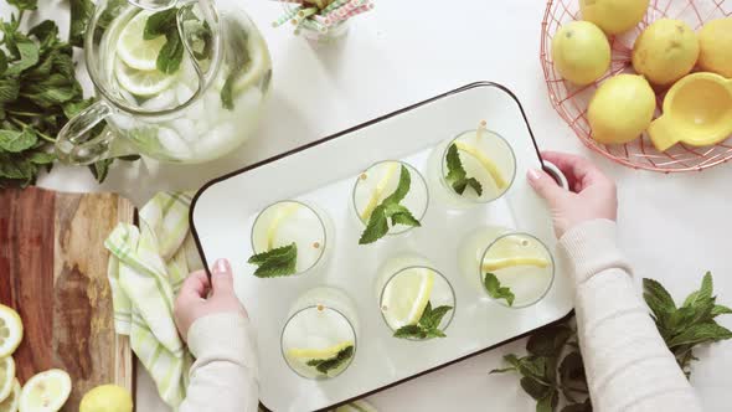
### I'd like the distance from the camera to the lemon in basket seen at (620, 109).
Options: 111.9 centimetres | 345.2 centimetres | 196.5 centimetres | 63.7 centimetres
111.9 centimetres

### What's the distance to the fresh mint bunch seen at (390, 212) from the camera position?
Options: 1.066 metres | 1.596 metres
1.066 metres

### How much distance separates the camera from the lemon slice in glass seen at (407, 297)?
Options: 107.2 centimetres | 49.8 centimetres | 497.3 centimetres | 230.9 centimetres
107.2 centimetres

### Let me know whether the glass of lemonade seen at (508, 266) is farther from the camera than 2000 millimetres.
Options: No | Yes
No

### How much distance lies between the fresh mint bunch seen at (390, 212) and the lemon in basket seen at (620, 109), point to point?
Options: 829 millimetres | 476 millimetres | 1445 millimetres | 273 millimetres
273 millimetres

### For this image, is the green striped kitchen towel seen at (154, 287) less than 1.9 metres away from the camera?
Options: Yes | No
Yes

